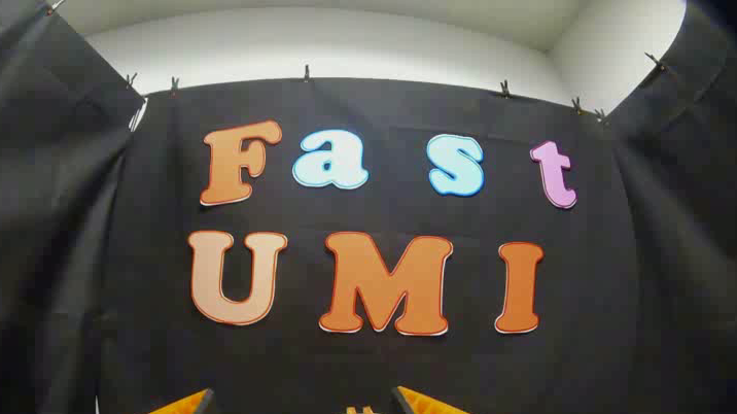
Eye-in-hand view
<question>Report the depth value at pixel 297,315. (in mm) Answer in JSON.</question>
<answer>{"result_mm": 788}</answer>
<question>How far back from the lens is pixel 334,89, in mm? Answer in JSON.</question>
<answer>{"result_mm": 1170}</answer>
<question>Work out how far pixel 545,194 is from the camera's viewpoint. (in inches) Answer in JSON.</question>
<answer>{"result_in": 40.4}</answer>
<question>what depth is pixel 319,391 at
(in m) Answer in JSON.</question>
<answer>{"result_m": 0.710}</answer>
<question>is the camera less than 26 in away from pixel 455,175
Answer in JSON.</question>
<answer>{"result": false}</answer>
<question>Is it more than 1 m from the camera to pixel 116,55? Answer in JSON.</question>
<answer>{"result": true}</answer>
